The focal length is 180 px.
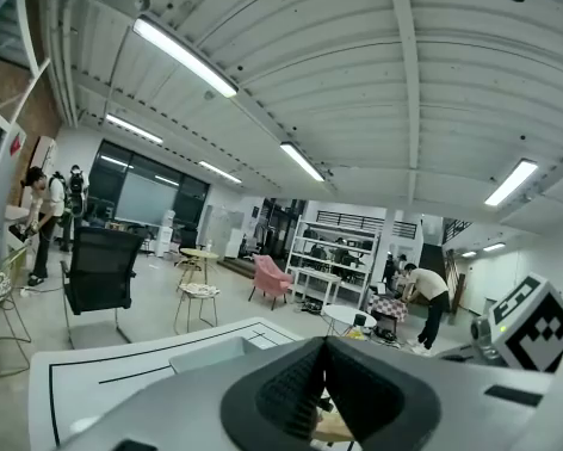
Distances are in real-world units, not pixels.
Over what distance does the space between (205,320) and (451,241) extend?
5.371 meters

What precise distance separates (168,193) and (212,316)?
412.7cm

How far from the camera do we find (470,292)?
2.960 meters

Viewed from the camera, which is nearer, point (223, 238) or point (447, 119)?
point (447, 119)

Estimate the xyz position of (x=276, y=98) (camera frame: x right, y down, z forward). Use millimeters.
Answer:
(-124, -1637, 2144)

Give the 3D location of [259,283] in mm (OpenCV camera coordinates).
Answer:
(-406, 1001, 3069)

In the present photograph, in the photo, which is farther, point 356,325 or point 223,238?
point 223,238

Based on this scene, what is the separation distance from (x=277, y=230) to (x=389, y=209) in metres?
2.938

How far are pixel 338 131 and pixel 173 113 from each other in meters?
2.901

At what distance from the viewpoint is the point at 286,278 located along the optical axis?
123.91 inches

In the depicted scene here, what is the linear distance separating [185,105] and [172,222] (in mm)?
3223

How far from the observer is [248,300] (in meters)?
3.078

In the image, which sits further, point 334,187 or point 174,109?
point 334,187

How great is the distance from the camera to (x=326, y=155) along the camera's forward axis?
3.127 m

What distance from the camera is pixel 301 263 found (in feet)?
13.533

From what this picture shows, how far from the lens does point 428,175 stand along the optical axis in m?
2.370

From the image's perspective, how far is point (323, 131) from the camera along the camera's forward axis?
2519 millimetres

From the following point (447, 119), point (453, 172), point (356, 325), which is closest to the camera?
point (356, 325)

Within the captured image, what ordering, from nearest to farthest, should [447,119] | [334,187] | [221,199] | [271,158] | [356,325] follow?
[356,325] → [447,119] → [271,158] → [334,187] → [221,199]

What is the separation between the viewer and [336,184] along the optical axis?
4.108 meters

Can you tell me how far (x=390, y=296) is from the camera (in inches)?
101.12

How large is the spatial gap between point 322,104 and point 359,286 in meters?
3.258

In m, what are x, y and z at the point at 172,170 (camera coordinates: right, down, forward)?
(-3.154, -1.623, 4.959)
